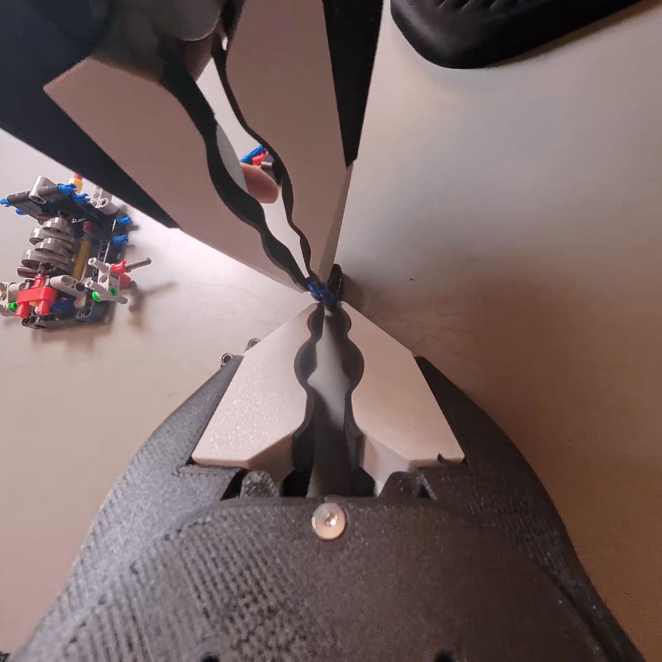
farther one between the part-built lego model @ (68, 257) and the surface at (529, 311): the part-built lego model @ (68, 257)
estimated depth of the surface at (640, 617): 10.0 cm
camera-to-small blue pin @ (319, 291) distance: 13.8 cm
